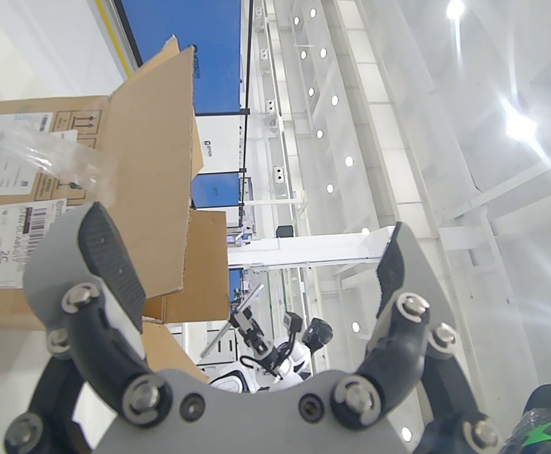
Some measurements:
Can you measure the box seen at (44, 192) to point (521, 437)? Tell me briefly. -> Somewhere around 72 cm.
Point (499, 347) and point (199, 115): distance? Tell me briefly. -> Around 526 cm, point to point.
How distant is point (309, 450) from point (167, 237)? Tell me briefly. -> Close to 17 cm.
